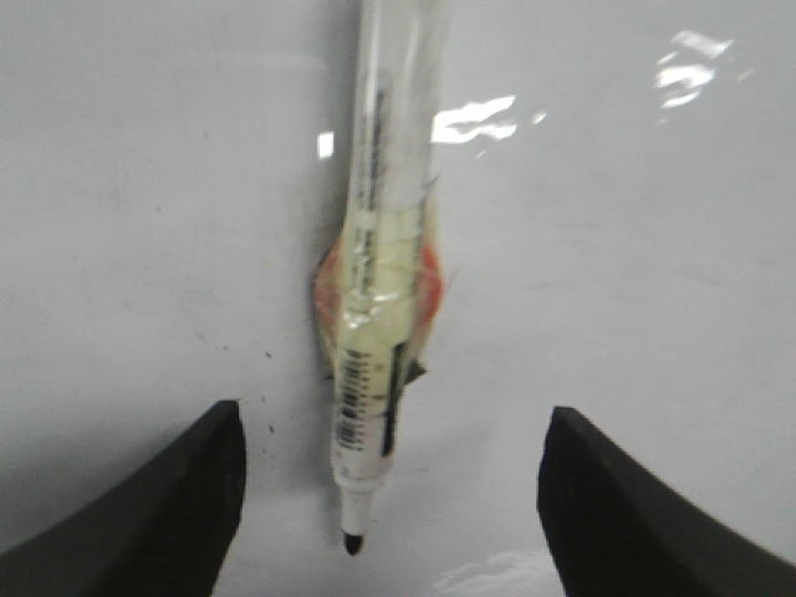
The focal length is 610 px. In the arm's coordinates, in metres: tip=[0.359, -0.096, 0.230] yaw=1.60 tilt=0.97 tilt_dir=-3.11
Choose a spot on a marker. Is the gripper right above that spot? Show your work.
Marker: pixel (379, 286)
Going straight down, the gripper lands at: (389, 531)
Error right in the picture ≈ -0.004 m
Error up in the picture ≈ 0.030 m
Picture right, in the arm's axes = (cos(yaw), sin(yaw)) = (cos(1.60), sin(1.60)) = (-0.029, 1.000)
Picture up, in the arm's axes = (-sin(yaw), cos(yaw)) = (-1.000, -0.029)
Move = error right × picture right + error up × picture up = -0.004 × (-0.029, 1.000) + 0.030 × (-1.000, -0.029) = (-0.030, -0.005) m
Target = tip + move = (0.359, -0.096) + (-0.030, -0.005) = (0.329, -0.101) m
Distance to move = √((-0.030)² + (-0.005)²) = 0.030 m
Lined up (within 0.02 m)? 0.030 ≥ 0.02, so no
